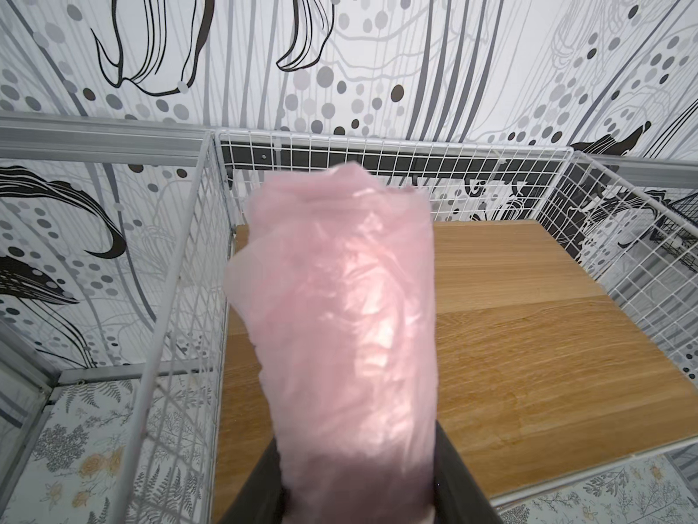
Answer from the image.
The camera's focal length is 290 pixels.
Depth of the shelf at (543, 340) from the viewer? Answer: The shelf at (543, 340) sits about 19.7 cm away.
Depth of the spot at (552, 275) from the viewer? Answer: The spot at (552, 275) sits about 24.6 cm away.
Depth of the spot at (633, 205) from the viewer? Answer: The spot at (633, 205) sits about 50.8 cm away.
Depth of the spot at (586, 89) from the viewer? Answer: The spot at (586, 89) sits about 35.4 cm away.
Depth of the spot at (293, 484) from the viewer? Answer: The spot at (293, 484) sits about 6.7 cm away.
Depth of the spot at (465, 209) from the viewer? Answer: The spot at (465, 209) sits about 45.7 cm away.
